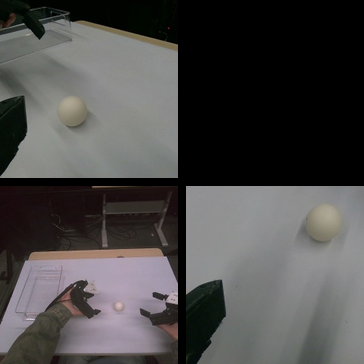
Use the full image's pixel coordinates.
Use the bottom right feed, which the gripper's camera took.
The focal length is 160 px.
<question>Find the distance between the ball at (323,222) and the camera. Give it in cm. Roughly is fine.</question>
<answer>I'd say 16 cm.</answer>
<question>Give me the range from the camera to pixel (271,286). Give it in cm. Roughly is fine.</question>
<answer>Around 19 cm.</answer>
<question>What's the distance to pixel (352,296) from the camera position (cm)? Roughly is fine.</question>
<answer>17 cm.</answer>
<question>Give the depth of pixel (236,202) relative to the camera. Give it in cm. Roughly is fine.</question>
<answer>It's roughly 25 cm from the lens.</answer>
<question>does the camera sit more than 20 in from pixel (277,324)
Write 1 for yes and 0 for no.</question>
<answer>0</answer>
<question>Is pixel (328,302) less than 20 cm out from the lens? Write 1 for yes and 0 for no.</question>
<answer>1</answer>
